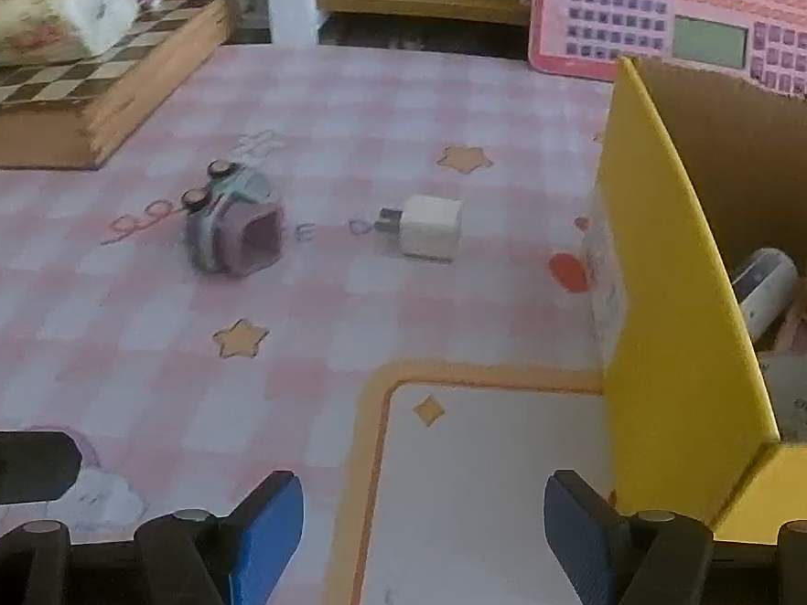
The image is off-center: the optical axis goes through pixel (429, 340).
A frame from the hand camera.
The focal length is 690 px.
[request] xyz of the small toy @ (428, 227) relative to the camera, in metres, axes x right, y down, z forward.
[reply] (0.007, -0.050, 0.352)
